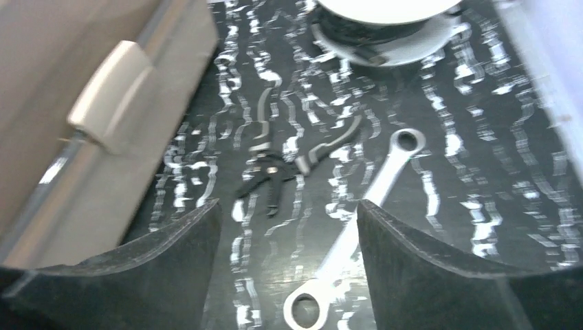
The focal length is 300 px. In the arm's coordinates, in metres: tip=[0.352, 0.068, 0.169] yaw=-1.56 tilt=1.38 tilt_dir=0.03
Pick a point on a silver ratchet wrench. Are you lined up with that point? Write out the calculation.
Silver ratchet wrench: pixel (316, 289)
Where the gripper would land if lowered straight down: (311, 266)
Error right in the image ≈ 0.004 m
Error up in the image ≈ -0.021 m
Image right, in the arm's axes = (cos(yaw), sin(yaw)) = (cos(-1.56), sin(-1.56)) = (0.011, -1.000)
Image up, in the arm's axes = (-sin(yaw), cos(yaw)) = (1.000, 0.011)
Move = error right * image right + error up * image up = 0.004 * (0.011, -1.000) + (-0.021) * (1.000, 0.011) = (-0.021, -0.004) m
Target = tip + move = (0.352, 0.068) + (-0.021, -0.004) = (0.331, 0.064) m
Length of the move = sqrt((-0.021)^2 + (-0.004)^2) = 0.021 m
Lined up (within 0.02 m)? 0.021 >= 0.02, so no
